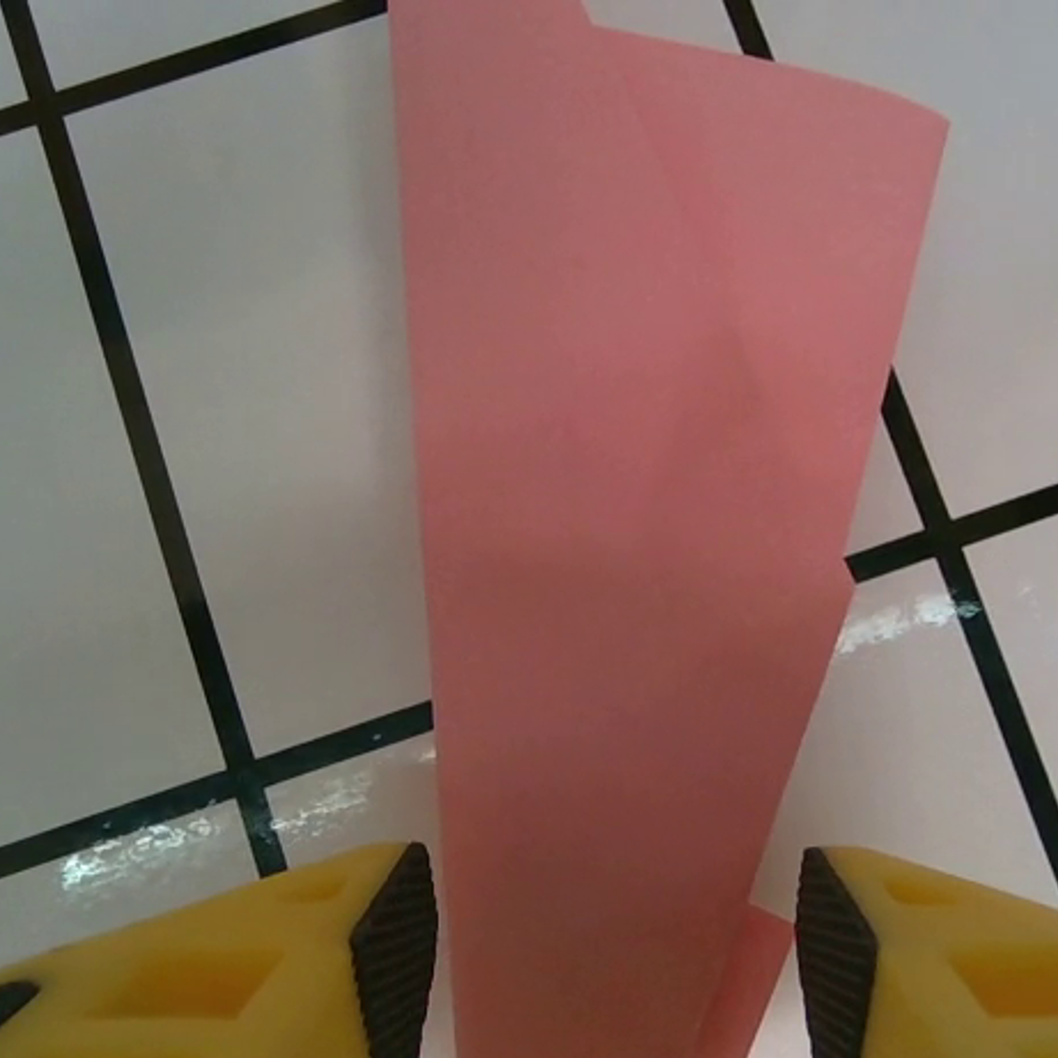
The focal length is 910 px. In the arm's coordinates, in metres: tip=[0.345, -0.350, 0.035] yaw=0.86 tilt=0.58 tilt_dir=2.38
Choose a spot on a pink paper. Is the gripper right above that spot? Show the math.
Pink paper: at (662, 281)
Going straight down, the gripper lands at: (610, 841)
Offset right in the picture ≈ 0.007 m
Offset up in the picture ≈ 0.075 m
Picture right, in the arm's axes = (cos(yaw), sin(yaw)) = (cos(0.86), sin(0.86)) = (0.652, 0.758)
Picture up, in the arm's axes = (-sin(yaw), cos(yaw)) = (-0.758, 0.652)
Move = offset right × picture right + offset up × picture up = 0.007 × (0.652, 0.758) + 0.075 × (-0.758, 0.652) = (-0.052, 0.054) m
New position = tip + move = (0.345, -0.350) + (-0.052, 0.054) = (0.293, -0.296) m
Distance to move = √((-0.052)² + 0.054²) = 0.075 m
Lined up (within 0.02 m)? 0.075 ≥ 0.02, so no
